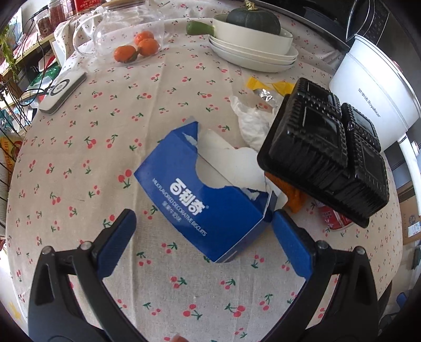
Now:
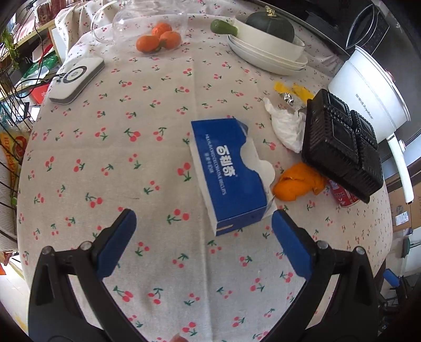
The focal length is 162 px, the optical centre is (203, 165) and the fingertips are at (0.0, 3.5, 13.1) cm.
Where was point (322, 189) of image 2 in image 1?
[303, 205]
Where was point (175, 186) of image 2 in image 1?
[113, 193]
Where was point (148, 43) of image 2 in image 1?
[122, 53]
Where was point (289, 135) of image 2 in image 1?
[254, 137]
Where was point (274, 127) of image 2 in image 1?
[240, 129]
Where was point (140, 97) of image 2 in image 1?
[105, 107]
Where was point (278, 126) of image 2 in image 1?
[242, 128]
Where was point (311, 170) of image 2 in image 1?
[283, 182]
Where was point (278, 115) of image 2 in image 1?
[243, 114]
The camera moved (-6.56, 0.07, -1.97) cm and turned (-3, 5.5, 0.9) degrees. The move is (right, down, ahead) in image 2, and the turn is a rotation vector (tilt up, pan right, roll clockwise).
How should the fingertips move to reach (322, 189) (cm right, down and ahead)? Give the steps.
In image 1: (303, 205)
Lens distortion: too large to triangulate
Depth ≈ 15.1 cm
Right of the camera ≈ 14.0 cm
Down from the camera ≈ 2.8 cm
From the fingertips = (right, down, depth) − fingertips = (14.0, 2.8, 15.1) − (0.0, 3.5, 13.1) = (14.0, -0.7, 2.0) cm
Is that point where the fingertips would close? no
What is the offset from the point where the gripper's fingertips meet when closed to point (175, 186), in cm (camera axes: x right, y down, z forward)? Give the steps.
In image 1: (113, 193)
Lens distortion: too large to triangulate
Depth ≈ 13.8 cm
Right of the camera = (x − centre x) × depth ÷ focal length = (175 − 203) × 13.8 ÷ 162 = -2.4 cm
Down from the camera = (y − centre y) × depth ÷ focal length = (186 − 165) × 13.8 ÷ 162 = 1.8 cm
From the fingertips = (right, down, depth) − fingertips = (-2.4, 1.8, 13.8) − (0.0, 3.5, 13.1) = (-2.4, -1.7, 0.7) cm
Is that point where the fingertips would close? maybe
